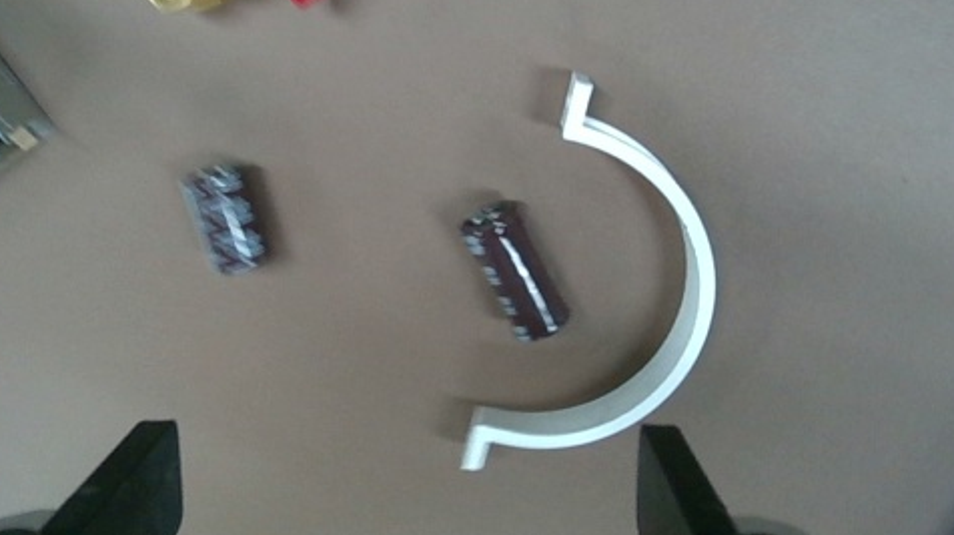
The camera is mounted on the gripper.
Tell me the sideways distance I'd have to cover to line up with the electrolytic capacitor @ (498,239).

0.028 m right

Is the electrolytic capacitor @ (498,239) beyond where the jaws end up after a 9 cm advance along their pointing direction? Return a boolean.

true

